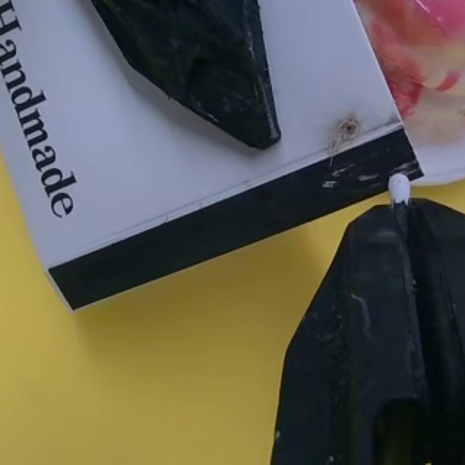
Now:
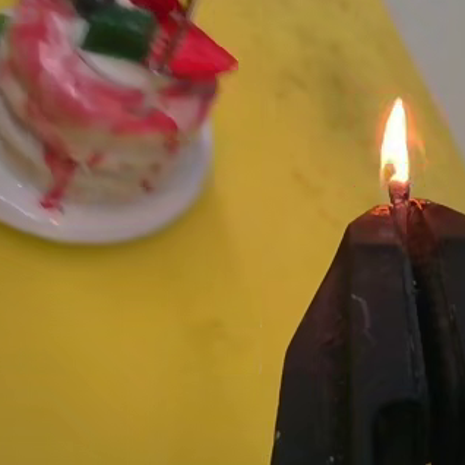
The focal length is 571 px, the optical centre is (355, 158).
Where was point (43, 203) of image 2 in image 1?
hidden
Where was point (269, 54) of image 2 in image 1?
out of view
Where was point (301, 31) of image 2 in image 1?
out of view
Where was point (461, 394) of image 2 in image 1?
on the gripper
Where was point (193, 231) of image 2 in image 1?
out of view
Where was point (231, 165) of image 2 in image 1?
out of view
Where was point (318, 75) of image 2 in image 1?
out of view
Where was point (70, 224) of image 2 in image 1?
hidden
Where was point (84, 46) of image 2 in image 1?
out of view
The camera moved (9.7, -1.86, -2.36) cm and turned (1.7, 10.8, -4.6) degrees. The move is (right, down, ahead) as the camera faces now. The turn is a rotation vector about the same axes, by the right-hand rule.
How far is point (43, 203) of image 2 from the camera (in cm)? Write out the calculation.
Same point in image 1: hidden, so can't triangulate
Depth by eye ≈ 23.3 cm
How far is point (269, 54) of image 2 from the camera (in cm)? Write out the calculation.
Same point in image 1: out of view, so can't triangulate
Depth by eye ≈ 38.1 cm
